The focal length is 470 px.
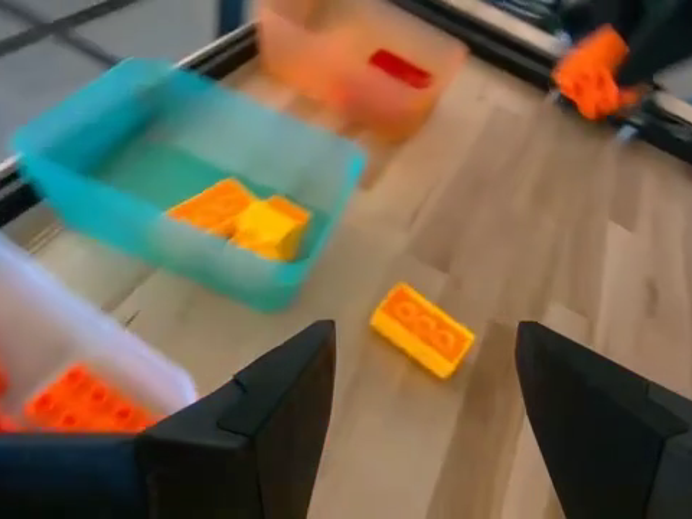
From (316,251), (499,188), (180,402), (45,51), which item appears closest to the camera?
(180,402)

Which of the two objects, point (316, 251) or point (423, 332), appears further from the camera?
point (423, 332)

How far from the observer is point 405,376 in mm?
311

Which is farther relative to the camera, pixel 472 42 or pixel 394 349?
pixel 472 42

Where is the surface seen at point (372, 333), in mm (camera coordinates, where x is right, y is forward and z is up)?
(19, 327, -52)

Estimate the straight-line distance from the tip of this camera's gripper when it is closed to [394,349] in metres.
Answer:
0.220

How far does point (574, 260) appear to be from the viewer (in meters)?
0.416

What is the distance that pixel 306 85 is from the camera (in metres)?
0.472

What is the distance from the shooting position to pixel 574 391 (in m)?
0.076

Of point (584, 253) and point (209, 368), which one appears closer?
point (209, 368)

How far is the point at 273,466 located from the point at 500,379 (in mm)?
291

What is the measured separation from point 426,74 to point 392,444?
0.397 m

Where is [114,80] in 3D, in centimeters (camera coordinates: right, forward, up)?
(-15.9, 33.8, 12.4)

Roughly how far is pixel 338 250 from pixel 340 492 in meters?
0.174

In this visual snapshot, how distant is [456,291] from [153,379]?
0.223 metres

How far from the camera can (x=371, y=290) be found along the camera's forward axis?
0.350 metres

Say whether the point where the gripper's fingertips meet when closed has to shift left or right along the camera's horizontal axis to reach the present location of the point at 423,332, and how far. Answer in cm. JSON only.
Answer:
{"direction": "right", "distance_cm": 3.2}

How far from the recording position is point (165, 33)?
2.056 m

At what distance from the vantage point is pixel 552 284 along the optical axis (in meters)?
0.391

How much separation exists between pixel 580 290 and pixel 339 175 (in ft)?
0.764

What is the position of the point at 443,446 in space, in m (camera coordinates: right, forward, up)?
(0.061, 0.288, -0.118)

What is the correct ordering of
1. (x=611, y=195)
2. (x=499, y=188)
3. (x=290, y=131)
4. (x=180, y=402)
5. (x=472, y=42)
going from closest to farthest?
(x=180, y=402) → (x=290, y=131) → (x=499, y=188) → (x=611, y=195) → (x=472, y=42)

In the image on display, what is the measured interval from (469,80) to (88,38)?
74.34 inches

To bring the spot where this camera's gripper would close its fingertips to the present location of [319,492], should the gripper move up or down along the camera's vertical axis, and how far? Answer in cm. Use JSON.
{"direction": "down", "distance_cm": 10.9}

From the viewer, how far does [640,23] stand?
23.1 centimetres

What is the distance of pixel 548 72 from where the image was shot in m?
0.598

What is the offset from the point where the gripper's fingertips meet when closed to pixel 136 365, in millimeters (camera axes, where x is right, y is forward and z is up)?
(-125, 135, -33)
